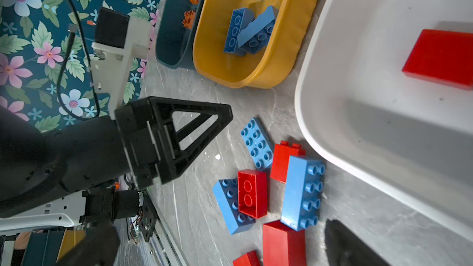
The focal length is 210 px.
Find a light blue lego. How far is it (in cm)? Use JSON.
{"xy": [306, 169], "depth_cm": 20.3}
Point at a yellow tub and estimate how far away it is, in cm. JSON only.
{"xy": [260, 70], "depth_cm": 22.0}
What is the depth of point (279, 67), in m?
0.24
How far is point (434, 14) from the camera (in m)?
0.17
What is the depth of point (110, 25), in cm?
17.9
